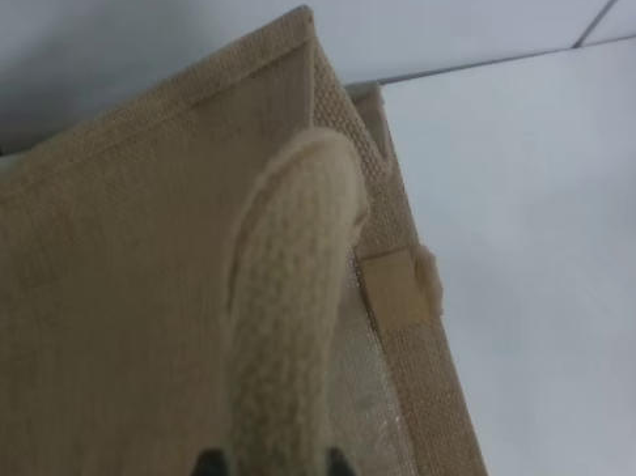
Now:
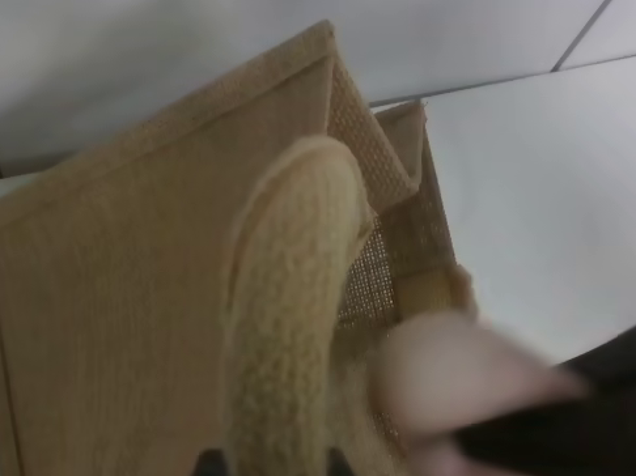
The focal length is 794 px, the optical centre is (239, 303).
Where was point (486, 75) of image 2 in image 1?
[502, 52]
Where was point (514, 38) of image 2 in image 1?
[534, 14]
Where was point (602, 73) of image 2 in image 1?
[623, 51]
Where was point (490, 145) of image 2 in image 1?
[505, 126]
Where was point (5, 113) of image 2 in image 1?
[2, 88]
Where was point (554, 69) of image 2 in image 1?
[573, 47]
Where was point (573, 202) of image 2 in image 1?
[591, 185]
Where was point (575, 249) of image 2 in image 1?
[591, 234]
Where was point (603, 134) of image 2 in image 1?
[624, 114]
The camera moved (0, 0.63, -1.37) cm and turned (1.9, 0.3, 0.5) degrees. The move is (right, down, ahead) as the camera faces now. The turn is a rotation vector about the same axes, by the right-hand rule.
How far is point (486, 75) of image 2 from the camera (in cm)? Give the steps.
Same point in image 1: (502, 52)
Lens distortion: small
Corrected for the turn = (502, 52) rotated by (-1.9, -0.3, -0.5) degrees = (493, 79)
Parallax in x = 493 - 486 = 7 px, too small to triangulate
Depth by eye ≈ 50.0 cm
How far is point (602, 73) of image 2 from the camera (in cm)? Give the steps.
Same point in image 1: (623, 51)
Lens distortion: small
Corrected for the turn = (623, 51) rotated by (-1.9, -0.3, -0.5) degrees = (612, 77)
Parallax in x = 612 - 602 = 10 px
Pixels from centre = 612 - 239 = 373 px
Depth = (focal length · move right - pixels from centre · move ahead) / parallax = (794 · 0 - 373 · (-1.37)) / 10 = (0 - (-511.01)) / 10 = 511.01 / 10 = 51.1 cm
